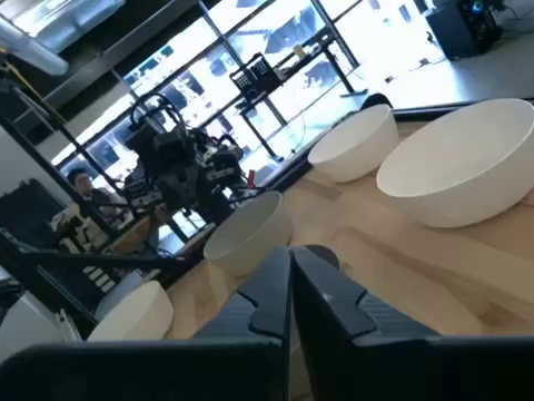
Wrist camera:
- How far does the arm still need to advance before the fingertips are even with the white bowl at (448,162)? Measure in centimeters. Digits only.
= 32.4
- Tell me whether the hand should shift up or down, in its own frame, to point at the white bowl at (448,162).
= down
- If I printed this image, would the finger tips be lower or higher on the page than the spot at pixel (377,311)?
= higher
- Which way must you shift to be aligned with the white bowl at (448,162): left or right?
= right
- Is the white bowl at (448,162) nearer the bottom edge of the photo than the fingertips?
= no
